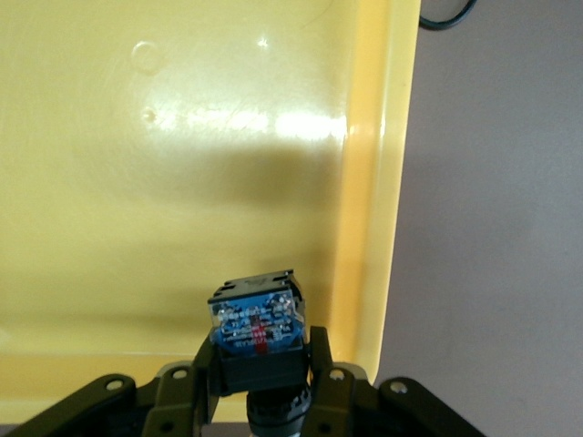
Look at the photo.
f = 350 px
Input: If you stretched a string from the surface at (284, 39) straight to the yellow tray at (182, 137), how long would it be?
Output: approximately 7.6 centimetres
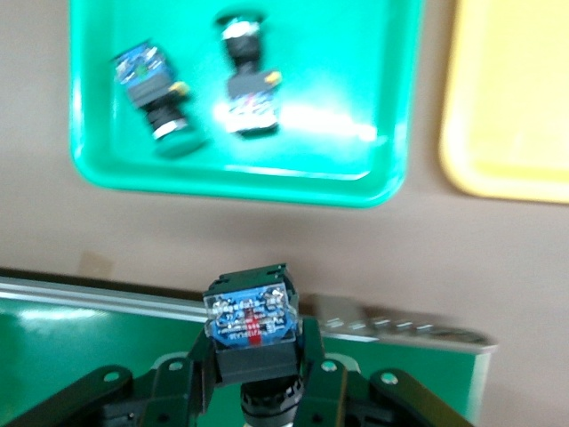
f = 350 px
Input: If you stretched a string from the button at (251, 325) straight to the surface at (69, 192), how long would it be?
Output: approximately 23.5 centimetres
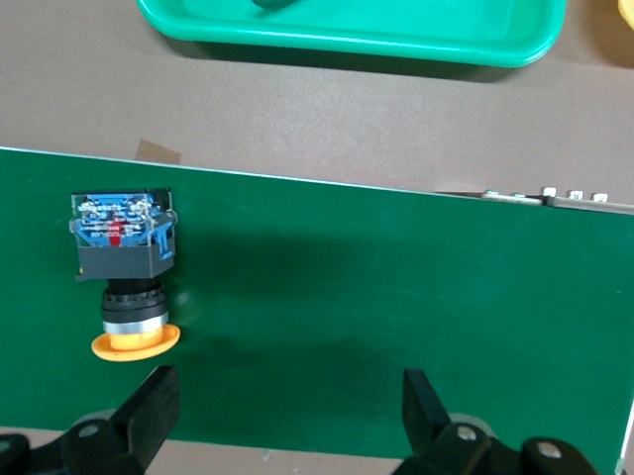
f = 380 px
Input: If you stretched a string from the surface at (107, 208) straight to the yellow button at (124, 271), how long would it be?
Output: approximately 2.9 centimetres
